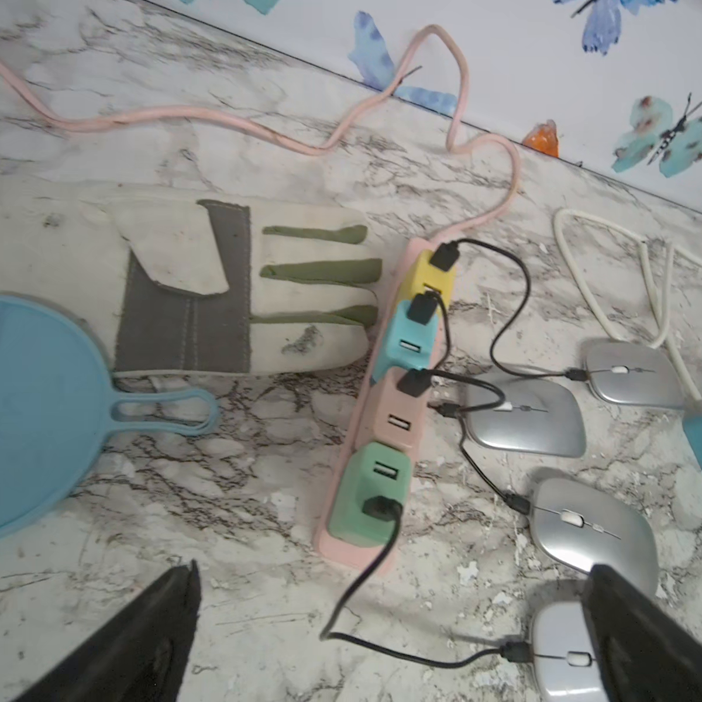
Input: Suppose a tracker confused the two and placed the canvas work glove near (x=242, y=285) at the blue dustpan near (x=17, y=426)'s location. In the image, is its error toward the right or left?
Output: left
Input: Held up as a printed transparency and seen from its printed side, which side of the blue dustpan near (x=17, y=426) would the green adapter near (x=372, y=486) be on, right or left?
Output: right
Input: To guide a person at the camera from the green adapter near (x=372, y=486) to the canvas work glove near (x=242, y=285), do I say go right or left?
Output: left
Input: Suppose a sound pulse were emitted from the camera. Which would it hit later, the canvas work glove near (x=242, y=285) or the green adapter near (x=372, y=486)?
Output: the canvas work glove
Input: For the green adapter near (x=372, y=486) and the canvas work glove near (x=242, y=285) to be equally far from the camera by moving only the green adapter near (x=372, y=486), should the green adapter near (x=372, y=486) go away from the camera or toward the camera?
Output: away from the camera
